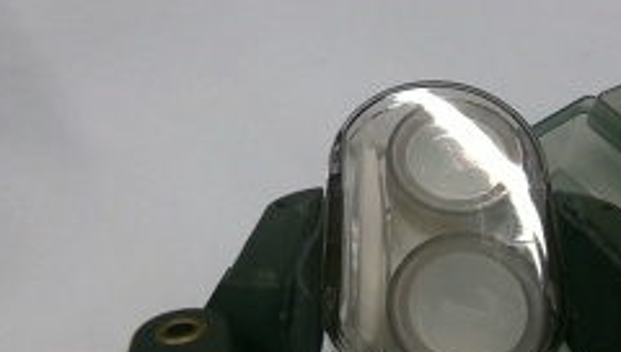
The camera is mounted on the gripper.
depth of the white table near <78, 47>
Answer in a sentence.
In camera coordinates, the white table near <78, 47> has a depth of 30.6 cm.
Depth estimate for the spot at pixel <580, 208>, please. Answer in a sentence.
The depth at the spot at pixel <580, 208> is 8.6 cm.
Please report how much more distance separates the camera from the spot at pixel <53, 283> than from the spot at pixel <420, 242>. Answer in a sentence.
The spot at pixel <53, 283> is farther from the camera than the spot at pixel <420, 242> by 14.0 cm.
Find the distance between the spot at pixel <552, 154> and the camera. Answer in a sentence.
From the look of it, the spot at pixel <552, 154> is 21.5 cm from the camera.
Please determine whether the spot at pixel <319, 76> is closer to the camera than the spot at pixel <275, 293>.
no
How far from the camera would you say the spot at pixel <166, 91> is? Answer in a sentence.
Looking through the camera, the spot at pixel <166, 91> is about 28.2 cm away.
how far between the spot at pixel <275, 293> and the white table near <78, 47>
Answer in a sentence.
The vector from the spot at pixel <275, 293> to the white table near <78, 47> has a length of 27.3 cm.
